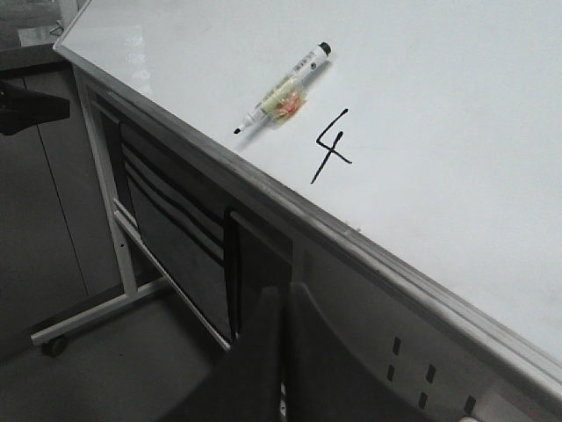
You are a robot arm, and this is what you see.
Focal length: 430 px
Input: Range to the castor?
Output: about 126.3 centimeters
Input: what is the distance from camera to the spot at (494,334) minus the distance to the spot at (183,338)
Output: about -106.2 centimeters
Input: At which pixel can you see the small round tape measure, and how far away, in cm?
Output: I can't see the small round tape measure here.
